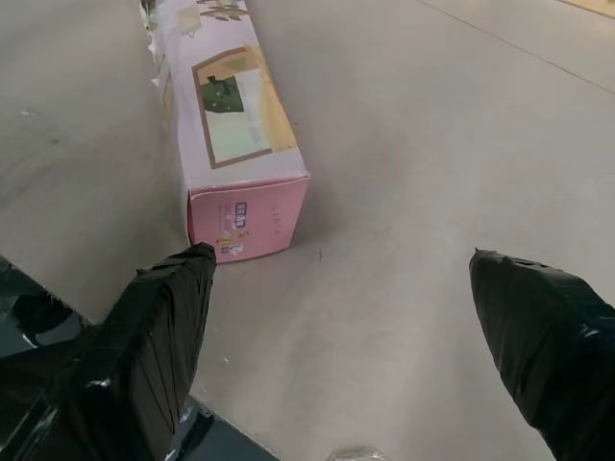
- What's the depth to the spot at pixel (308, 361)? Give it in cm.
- around 16.8 cm
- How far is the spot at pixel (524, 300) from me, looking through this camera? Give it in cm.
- around 7.7 cm
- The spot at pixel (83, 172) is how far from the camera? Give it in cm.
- around 19.7 cm
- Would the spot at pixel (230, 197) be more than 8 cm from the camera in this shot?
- yes
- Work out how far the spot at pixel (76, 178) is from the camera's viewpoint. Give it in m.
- around 0.195 m
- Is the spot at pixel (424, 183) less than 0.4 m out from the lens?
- yes
